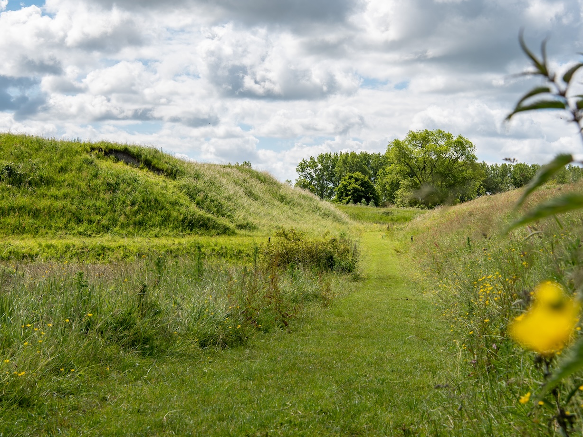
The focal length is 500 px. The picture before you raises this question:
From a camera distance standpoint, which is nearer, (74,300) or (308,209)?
(74,300)

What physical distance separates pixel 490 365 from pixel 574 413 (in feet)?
8.49

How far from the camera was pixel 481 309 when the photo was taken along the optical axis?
7.27m

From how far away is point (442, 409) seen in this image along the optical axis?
5.54m

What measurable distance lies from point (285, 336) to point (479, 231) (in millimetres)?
8403

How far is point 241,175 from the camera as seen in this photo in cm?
3706

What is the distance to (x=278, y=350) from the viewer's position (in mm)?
8762

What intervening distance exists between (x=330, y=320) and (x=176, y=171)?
20933 millimetres

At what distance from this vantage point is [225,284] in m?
11.0

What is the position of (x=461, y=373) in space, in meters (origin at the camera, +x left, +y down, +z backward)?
(-2.18, 1.97, -6.41)

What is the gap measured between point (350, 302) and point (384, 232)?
22.4 metres

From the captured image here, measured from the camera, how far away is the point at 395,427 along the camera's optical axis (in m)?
5.42

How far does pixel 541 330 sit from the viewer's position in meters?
1.73

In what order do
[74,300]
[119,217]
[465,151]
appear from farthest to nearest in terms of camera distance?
[465,151] → [119,217] → [74,300]

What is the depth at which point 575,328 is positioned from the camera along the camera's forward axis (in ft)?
13.5

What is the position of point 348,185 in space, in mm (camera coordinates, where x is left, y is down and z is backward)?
(-9130, -5363, -79509)

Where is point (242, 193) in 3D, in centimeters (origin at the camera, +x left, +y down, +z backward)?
(321, -167, -3223)

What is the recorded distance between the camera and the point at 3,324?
24.0 feet

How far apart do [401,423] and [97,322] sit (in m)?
5.09

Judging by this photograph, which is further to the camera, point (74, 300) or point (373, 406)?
point (74, 300)

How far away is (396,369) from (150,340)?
13.1ft

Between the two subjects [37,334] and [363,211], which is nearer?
[37,334]

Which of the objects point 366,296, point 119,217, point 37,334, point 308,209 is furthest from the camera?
point 308,209
